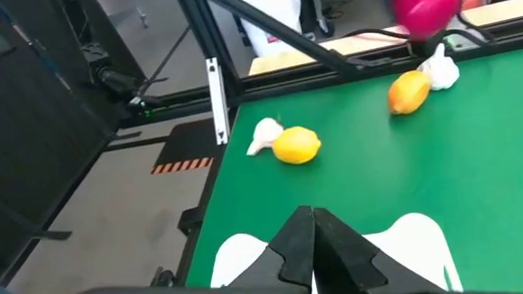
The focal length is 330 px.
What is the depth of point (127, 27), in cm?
357.3
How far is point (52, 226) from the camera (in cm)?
195.0
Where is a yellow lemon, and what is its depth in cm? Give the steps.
Location: (409, 90)
Edges: (390, 110), (426, 75)
Size in pixels = √((426 − 390)² + (110 − 75)²) = 50 px
Physical size ≈ 7.2 cm
Depth = focal length × physical size / size in pixels = 330 × 7.2 / 50 = 47.5 cm
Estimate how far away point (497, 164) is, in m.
0.384
